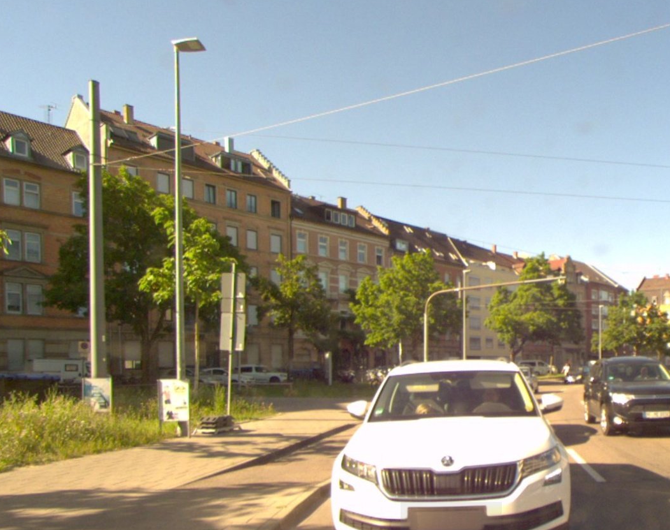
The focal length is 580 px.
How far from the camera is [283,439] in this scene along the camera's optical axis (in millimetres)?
13507

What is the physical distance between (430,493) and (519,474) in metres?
0.64

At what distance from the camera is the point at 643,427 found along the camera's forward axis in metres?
9.92

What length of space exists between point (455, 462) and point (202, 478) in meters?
6.07

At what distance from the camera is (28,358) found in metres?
45.6

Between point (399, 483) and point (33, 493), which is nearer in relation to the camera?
point (399, 483)

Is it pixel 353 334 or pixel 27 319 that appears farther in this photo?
pixel 353 334

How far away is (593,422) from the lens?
13.0 meters

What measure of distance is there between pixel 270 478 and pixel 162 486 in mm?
1635

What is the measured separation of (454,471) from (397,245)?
218 ft

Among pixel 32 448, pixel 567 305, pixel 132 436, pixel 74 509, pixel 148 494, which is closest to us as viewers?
pixel 74 509

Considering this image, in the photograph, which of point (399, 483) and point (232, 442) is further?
point (232, 442)

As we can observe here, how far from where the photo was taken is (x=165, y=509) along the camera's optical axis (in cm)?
716

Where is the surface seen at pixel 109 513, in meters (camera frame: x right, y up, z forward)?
(-2.46, -2.85, 7.00)

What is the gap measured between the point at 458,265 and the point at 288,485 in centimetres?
6959

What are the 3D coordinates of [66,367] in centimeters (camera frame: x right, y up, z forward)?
(-1673, -709, 4300)

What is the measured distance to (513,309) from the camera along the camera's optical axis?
182ft

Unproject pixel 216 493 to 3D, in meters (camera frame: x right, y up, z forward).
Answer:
(-1.51, -3.08, 7.98)

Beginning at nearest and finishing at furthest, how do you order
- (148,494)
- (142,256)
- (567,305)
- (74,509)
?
1. (74,509)
2. (148,494)
3. (142,256)
4. (567,305)

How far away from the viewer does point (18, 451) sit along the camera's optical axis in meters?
10.3

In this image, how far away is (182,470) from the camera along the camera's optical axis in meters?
9.75

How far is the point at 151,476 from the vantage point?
30.5ft

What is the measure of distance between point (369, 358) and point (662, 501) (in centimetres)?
5966
